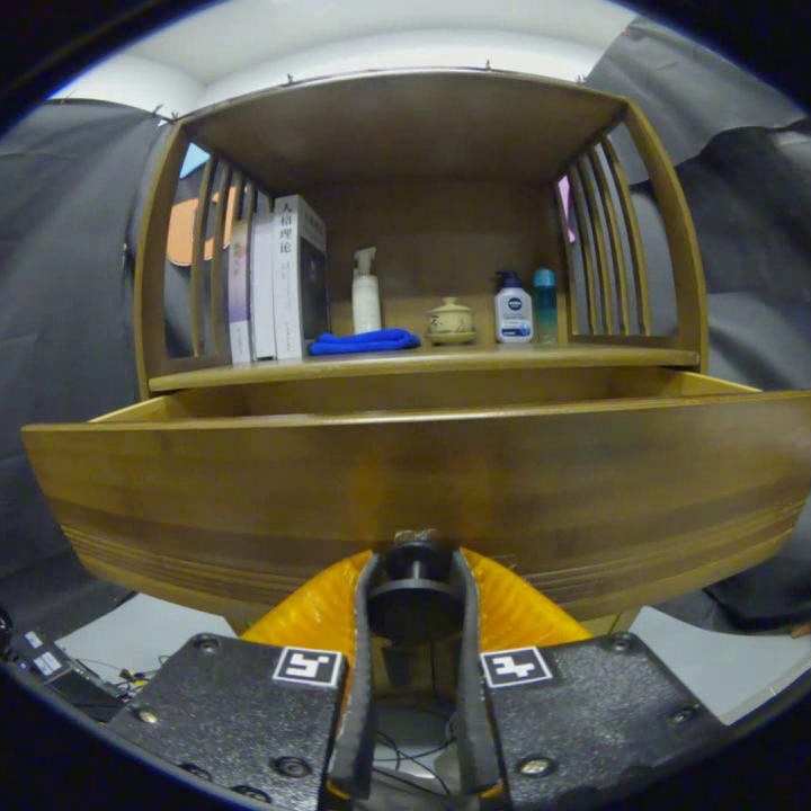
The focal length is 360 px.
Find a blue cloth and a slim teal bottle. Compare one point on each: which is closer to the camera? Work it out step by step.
Blue cloth: pixel (385, 339), depth ≈ 47.1 cm
Slim teal bottle: pixel (545, 296), depth ≈ 55.0 cm
Comparison: 47.1 < 55.0
Closer: blue cloth
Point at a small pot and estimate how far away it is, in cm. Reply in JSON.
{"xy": [451, 319], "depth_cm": 52.7}
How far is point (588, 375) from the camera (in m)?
0.369
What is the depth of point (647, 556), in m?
0.140
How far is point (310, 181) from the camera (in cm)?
49.7
